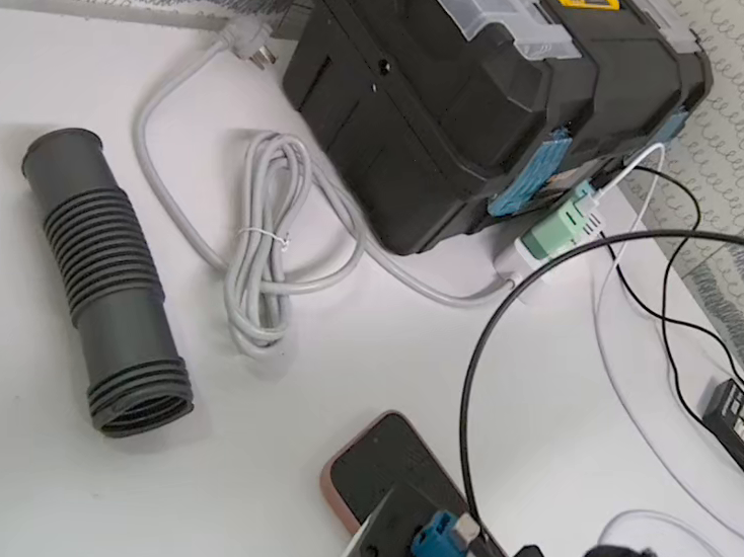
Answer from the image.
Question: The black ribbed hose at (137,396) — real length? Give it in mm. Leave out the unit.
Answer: 166

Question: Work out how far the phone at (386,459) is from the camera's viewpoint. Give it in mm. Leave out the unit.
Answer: 417

